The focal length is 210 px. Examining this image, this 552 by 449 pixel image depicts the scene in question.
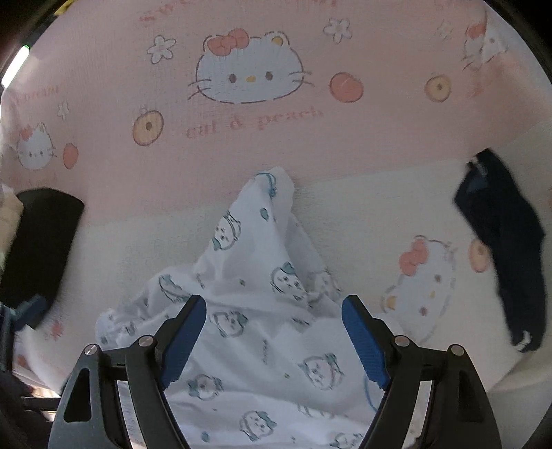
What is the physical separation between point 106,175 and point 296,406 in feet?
1.323

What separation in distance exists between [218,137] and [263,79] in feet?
0.417

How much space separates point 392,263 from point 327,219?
89mm

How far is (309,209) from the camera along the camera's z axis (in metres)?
0.236

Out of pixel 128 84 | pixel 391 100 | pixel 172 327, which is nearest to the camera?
pixel 172 327

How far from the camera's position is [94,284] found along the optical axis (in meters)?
0.226

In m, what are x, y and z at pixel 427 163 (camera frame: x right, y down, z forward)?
(0.231, -0.110, 0.245)

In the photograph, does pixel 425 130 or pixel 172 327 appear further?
pixel 425 130

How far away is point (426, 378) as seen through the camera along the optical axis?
0.064 meters

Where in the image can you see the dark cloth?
(503, 249)

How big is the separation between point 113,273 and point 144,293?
6.8 cm

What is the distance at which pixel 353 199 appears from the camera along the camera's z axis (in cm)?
23.6

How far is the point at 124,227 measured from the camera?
24.7cm

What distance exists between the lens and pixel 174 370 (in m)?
0.064

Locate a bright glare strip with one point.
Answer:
(15, 65)

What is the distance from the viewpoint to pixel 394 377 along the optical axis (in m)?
0.063

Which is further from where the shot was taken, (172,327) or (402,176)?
(402,176)

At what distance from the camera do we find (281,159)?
0.261 meters

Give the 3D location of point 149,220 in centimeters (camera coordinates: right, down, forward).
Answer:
(-16.7, -2.1, 24.8)
